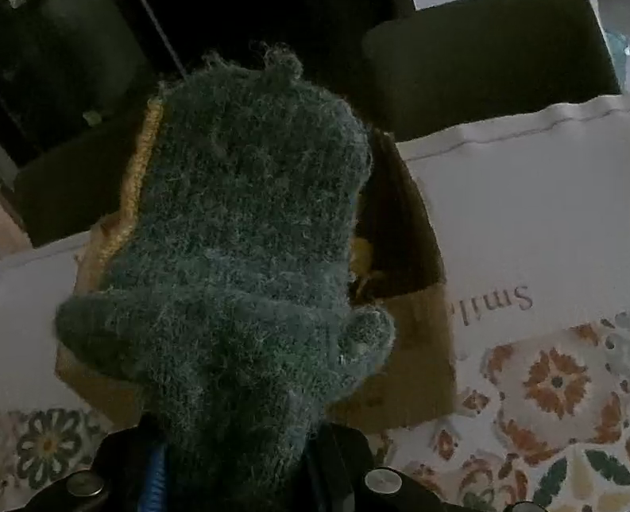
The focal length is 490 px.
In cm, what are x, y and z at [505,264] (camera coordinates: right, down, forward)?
(17.0, 0.7, 41.3)

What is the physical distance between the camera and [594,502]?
256 mm

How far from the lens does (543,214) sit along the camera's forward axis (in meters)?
0.437

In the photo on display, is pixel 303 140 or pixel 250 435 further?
pixel 303 140

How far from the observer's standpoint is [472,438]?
1.049 feet

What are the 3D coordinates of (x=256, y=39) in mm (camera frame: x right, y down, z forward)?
(-163, -673, 1415)

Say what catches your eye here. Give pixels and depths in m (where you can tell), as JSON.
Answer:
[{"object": "fuzzy dark-green knitted glove", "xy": [239, 288]}, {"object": "open cardboard box", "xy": [413, 319], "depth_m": 0.242}]

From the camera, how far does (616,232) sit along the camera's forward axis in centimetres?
39.4

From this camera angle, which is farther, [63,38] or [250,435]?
[63,38]

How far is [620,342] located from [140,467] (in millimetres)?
370

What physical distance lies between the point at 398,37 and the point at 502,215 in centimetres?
27.6

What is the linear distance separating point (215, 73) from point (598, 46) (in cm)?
64.6

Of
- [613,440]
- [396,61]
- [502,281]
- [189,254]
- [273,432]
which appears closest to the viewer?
[273,432]

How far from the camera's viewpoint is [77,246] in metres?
0.647

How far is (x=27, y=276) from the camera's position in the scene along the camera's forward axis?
63.4 cm

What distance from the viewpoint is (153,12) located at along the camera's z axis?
1.304m

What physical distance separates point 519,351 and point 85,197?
1.962 feet

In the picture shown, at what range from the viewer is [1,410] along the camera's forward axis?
0.460 m
